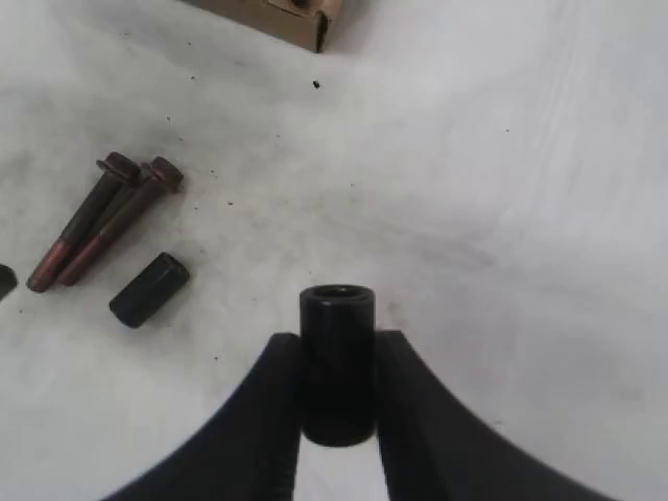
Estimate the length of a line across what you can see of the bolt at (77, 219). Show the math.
Real span ≈ 7.1 cm
Edges: (30, 277), (127, 158)
Span in pixels = √((127 - 30)² + (277 - 158)²) = 154 px
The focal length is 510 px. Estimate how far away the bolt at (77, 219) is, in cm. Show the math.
Depth = focal length · real span / span in pixels = 510 · 7.1 / 154 = 23.5 cm
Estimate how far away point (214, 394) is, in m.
0.244
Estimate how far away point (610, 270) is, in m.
0.257
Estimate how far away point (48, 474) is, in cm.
23.8
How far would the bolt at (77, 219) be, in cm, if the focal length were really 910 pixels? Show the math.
Depth = focal length · real span / span in pixels = 910 · 7.1 / 154 = 42.0 cm
